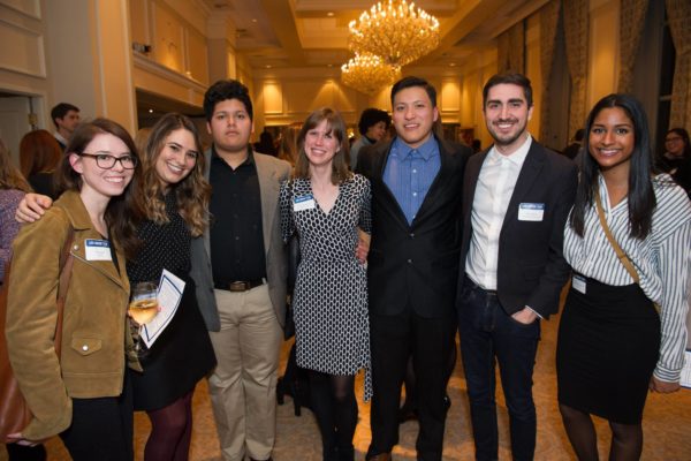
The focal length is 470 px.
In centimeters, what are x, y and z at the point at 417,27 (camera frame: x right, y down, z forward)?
(115, -326, 746)

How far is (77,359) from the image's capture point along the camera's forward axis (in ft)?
4.55

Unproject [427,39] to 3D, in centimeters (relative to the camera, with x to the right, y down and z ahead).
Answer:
(135, -313, 765)

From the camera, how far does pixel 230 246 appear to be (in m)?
2.16

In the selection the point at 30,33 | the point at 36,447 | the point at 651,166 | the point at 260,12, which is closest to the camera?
the point at 651,166

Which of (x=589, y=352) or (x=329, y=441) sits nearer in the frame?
(x=589, y=352)

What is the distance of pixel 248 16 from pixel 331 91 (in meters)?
5.93

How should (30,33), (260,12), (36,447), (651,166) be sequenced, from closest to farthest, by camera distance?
(651,166)
(36,447)
(30,33)
(260,12)

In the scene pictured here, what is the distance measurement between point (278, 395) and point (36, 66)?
3741 mm

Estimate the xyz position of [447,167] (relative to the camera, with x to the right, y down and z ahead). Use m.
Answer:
(0.48, -0.30, 2.19)

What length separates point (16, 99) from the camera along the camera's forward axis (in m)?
4.27

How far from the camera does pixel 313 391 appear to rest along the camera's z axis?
91.3 inches

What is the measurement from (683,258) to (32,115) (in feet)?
16.5

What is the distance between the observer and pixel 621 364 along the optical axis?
183 centimetres

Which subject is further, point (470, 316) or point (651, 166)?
point (470, 316)

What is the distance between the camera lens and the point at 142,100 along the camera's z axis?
697 cm

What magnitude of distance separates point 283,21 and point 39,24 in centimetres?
503

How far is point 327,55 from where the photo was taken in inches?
512

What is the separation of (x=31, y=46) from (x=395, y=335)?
14.1 feet

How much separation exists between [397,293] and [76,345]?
132 cm

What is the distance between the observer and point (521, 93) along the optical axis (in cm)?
197

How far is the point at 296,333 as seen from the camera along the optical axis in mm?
2266

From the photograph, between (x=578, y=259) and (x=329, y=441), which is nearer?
(x=578, y=259)
